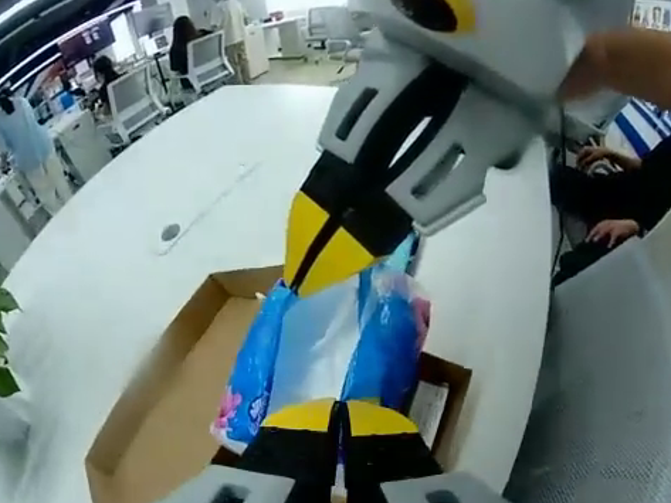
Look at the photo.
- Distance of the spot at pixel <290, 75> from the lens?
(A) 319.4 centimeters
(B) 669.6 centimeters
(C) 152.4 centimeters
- (A)
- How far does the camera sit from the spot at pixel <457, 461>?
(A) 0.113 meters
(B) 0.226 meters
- (B)
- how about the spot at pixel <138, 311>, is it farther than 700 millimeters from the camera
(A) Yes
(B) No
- (B)
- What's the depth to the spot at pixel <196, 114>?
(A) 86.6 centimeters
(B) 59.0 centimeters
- (A)
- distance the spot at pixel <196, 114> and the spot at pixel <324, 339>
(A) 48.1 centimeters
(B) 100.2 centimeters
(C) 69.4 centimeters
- (B)
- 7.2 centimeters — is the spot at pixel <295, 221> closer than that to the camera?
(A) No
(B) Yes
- (A)
